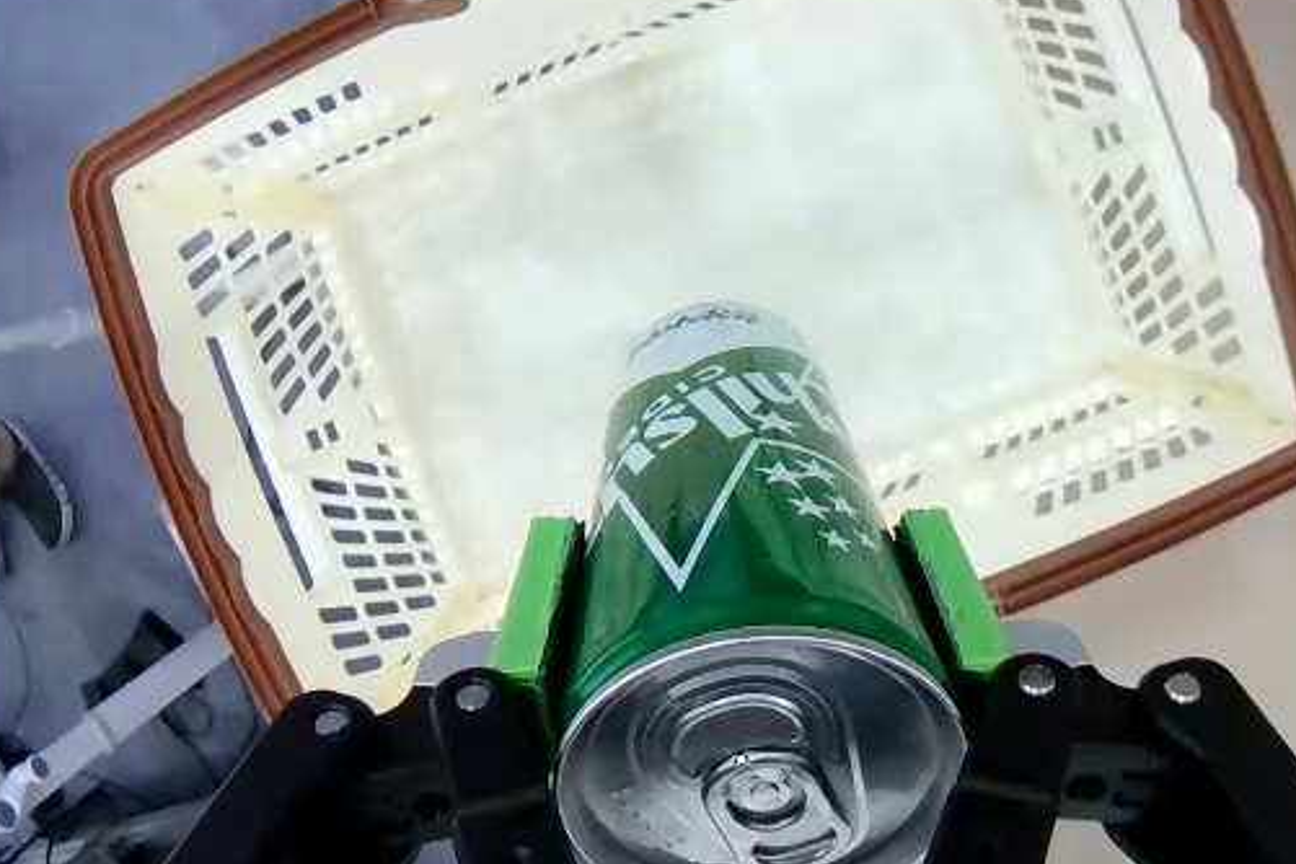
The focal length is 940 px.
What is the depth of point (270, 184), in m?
0.39
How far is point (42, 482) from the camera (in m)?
1.35
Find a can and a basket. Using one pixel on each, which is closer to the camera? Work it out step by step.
Can: pixel (764, 733), depth ≈ 10.3 cm
Basket: pixel (891, 78), depth ≈ 46.1 cm
Compare the depths: 10.3 < 46.1
Closer: can
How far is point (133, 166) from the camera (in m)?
0.28
